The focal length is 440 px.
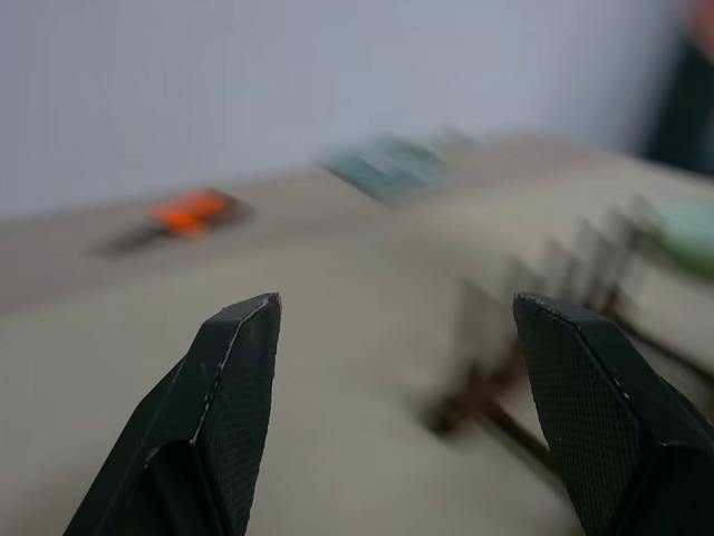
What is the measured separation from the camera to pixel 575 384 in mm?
76

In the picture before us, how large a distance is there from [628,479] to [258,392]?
62 millimetres

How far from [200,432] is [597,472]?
0.06 m

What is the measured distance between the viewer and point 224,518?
0.214 ft

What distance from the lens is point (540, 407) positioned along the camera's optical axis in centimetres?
9.2

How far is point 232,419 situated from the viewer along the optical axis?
70mm

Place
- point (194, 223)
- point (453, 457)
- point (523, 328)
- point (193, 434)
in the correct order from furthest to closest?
point (194, 223), point (453, 457), point (523, 328), point (193, 434)

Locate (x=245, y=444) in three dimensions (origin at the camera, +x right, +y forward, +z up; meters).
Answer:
(-0.019, 0.075, -0.030)

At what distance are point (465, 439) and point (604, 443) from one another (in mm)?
208

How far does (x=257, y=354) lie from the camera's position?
3.33 inches

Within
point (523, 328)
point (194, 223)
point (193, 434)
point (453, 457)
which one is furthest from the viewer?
point (194, 223)

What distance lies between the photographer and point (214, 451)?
0.206 feet

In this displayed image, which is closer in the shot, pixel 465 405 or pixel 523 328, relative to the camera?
pixel 523 328

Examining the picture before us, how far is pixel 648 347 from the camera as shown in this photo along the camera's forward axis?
1.070 ft

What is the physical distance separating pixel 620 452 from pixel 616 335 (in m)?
0.02

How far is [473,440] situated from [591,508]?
7.90 inches

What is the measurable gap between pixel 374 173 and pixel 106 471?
62.0cm

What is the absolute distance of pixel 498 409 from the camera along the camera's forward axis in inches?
10.79

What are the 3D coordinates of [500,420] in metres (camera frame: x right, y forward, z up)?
(0.088, 0.269, -0.093)

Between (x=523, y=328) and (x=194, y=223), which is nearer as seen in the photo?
(x=523, y=328)

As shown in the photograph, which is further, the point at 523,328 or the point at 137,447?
the point at 523,328

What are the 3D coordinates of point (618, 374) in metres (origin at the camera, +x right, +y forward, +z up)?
(0.040, 0.066, -0.016)

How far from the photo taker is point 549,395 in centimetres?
8.7
